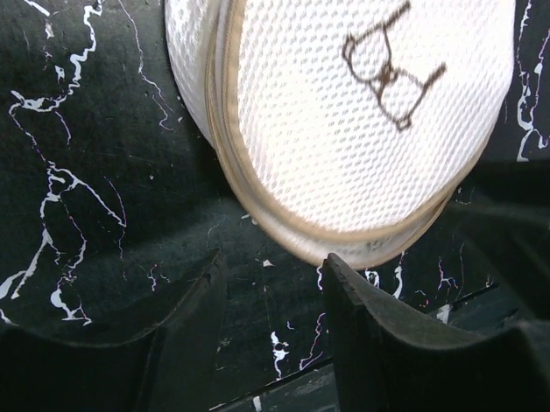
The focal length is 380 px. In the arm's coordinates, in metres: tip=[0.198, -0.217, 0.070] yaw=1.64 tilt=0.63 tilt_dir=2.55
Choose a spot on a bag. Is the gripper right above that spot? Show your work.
Bag: pixel (343, 92)
Going straight down, the gripper lands at: (229, 209)
Error right in the image ≈ 0.049 m
Error up in the image ≈ 0.059 m
Image right, in the arm's axes = (cos(yaw), sin(yaw)) = (cos(1.64), sin(1.64)) = (-0.069, 0.998)
Image up, in the arm's axes = (-sin(yaw), cos(yaw)) = (-0.998, -0.069)
Move = error right × image right + error up × image up = 0.049 × (-0.069, 0.998) + 0.059 × (-0.998, -0.069) = (-0.062, 0.045) m
Goal = tip + move = (0.198, -0.217) + (-0.062, 0.045) = (0.136, -0.172) m
Distance to move = √((-0.062)² + 0.045²) = 0.077 m
Lined up (within 0.02 m)? 0.077 ≥ 0.02, so no
